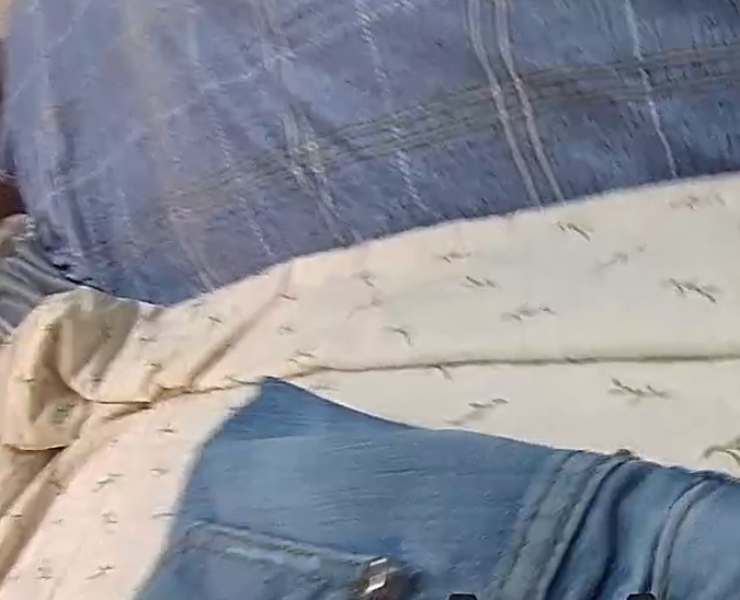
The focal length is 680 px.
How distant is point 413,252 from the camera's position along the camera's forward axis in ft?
1.35

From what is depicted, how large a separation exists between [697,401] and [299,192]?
32.9cm

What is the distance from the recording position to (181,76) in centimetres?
50.5

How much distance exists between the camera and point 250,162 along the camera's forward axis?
485 mm

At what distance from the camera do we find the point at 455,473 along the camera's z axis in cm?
14.4

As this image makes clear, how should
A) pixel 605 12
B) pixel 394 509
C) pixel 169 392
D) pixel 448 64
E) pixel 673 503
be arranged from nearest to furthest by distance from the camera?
1. pixel 673 503
2. pixel 394 509
3. pixel 605 12
4. pixel 448 64
5. pixel 169 392

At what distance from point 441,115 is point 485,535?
0.31m

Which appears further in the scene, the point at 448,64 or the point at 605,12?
the point at 448,64

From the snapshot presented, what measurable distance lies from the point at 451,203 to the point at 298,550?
0.922 feet

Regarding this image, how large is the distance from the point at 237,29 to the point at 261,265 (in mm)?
180

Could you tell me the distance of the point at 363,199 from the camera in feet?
1.44

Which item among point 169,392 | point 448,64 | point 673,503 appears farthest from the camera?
point 169,392

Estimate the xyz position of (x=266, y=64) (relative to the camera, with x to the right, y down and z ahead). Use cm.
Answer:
(-7.9, -16.7, 45.4)

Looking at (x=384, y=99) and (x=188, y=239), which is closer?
(x=384, y=99)

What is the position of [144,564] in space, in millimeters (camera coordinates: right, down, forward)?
(-120, 124, 308)

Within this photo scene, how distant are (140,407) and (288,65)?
26.4cm

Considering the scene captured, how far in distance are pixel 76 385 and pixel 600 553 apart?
0.48 m

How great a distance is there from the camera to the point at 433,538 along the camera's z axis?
136 millimetres

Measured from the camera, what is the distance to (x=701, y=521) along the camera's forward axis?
0.10m

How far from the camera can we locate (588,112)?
0.34 m

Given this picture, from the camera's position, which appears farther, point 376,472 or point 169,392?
point 169,392

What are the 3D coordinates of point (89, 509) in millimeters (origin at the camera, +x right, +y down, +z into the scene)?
(-190, 124, 400)

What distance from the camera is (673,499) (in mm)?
109
